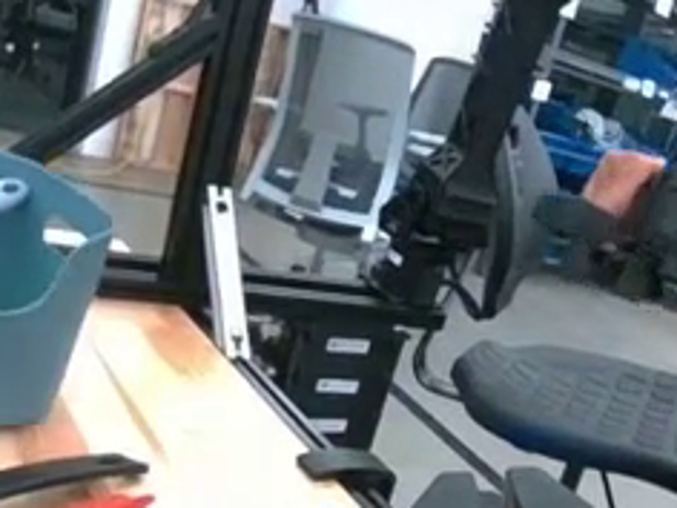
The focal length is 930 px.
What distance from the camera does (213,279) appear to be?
2.474 ft

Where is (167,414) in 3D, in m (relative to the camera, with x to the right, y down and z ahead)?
(-0.106, 0.101, 0.586)

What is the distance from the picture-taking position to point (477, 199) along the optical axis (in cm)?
88.0

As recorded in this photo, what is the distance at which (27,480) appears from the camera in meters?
0.430

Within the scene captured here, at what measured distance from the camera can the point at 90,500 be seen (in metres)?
0.467

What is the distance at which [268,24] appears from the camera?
0.764m

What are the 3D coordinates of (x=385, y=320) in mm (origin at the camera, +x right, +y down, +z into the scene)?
(47, 65, 899)

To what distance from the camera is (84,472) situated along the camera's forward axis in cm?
45.5

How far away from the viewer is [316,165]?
330.3cm

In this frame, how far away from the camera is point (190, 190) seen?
2.561ft

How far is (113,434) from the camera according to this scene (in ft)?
1.775

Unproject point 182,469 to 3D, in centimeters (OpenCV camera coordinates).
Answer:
(-8.7, 12.1, 52.1)
